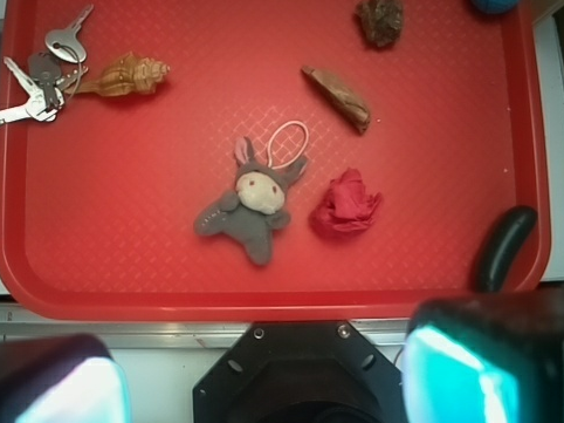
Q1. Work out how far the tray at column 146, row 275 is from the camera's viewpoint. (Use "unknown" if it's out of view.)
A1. 29.0 centimetres

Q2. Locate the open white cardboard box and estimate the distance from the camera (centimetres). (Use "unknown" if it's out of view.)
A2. unknown

